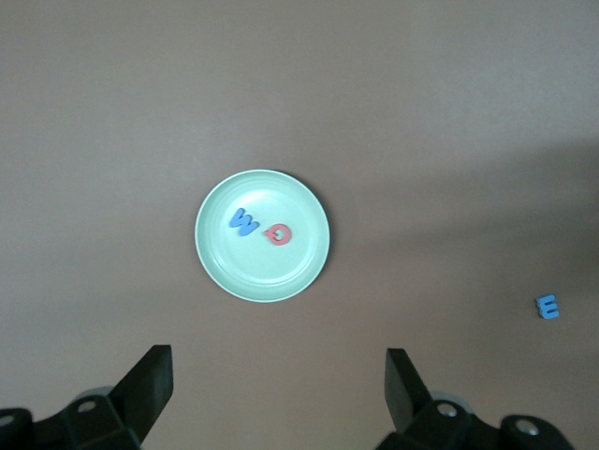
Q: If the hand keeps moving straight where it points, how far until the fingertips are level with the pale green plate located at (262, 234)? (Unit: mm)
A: About 395 mm
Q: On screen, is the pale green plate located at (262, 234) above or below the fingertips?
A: Above
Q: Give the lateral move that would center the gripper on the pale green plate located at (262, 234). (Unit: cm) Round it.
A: Left by 5 cm
